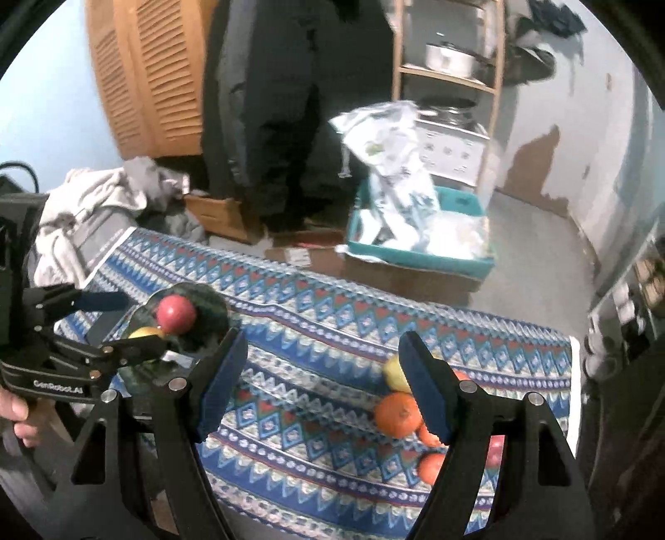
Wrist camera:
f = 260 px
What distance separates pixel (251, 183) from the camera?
62.3 centimetres
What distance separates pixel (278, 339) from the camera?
38.0 centimetres
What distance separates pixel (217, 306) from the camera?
39.9 centimetres
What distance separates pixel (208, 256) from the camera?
51.6 centimetres
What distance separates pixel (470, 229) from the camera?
50.7 centimetres
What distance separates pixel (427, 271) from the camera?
54.7 centimetres
